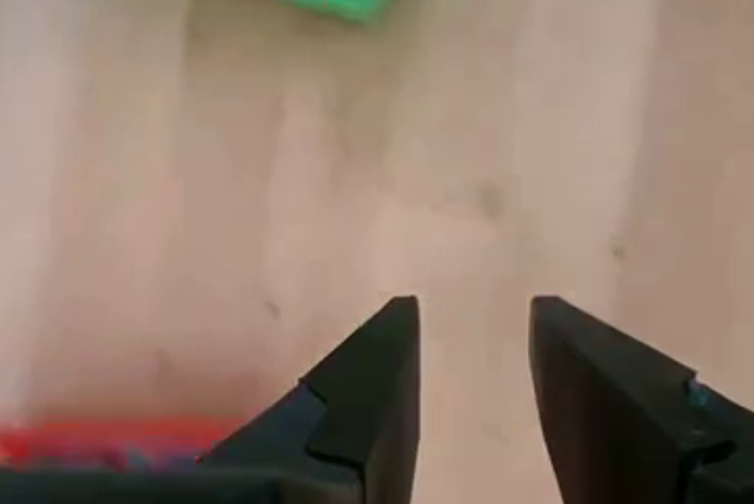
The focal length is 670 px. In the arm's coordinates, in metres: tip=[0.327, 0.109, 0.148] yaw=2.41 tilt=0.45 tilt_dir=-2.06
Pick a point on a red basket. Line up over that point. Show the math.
Red basket: at (38, 442)
Where the gripper would land: (488, 307)
Offset right in the image: about -0.152 m
Offset up in the image: about -0.045 m
Image right, in the arm's axes = (cos(yaw), sin(yaw)) = (cos(2.41), sin(2.41)) = (-0.744, 0.668)
Image up, in the arm's axes = (-sin(yaw), cos(yaw)) = (-0.668, -0.744)
Move = offset right * image right + offset up * image up = -0.152 * (-0.744, 0.668) + (-0.045) * (-0.668, -0.744) = (0.143, -0.068) m
Target = tip + move = (0.327, 0.109) + (0.143, -0.068) = (0.470, 0.041) m
Length of the move = sqrt(0.143^2 + (-0.068)^2) = 0.158 m
Lined up already (within 0.02 m)? 0.158 >= 0.02, so no
